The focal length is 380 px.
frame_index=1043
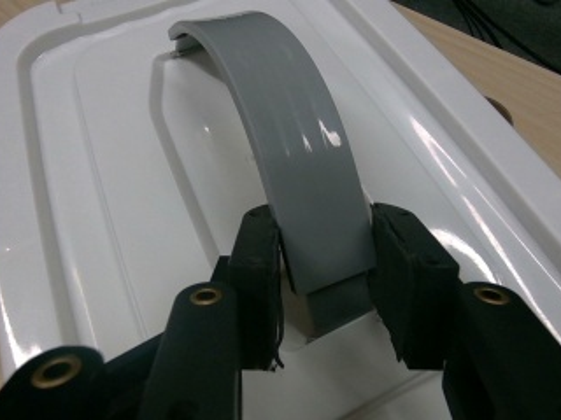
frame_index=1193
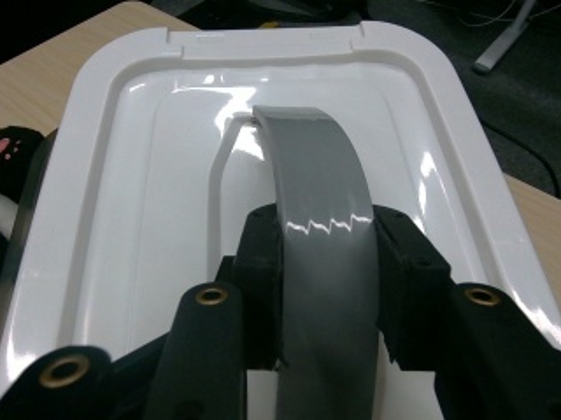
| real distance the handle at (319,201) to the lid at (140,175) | 4.9 inches |
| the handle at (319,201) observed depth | 3.8 inches |
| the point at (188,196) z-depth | 7.3 inches |
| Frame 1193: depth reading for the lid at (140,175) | 7.5 inches |
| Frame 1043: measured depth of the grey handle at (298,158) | 3.9 inches |
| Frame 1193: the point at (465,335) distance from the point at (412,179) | 5.4 inches |
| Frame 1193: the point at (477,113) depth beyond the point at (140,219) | 47.1 inches |
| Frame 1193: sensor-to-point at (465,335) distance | 2.5 inches |
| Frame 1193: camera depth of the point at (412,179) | 7.4 inches |
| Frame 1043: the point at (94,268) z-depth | 7.0 inches |
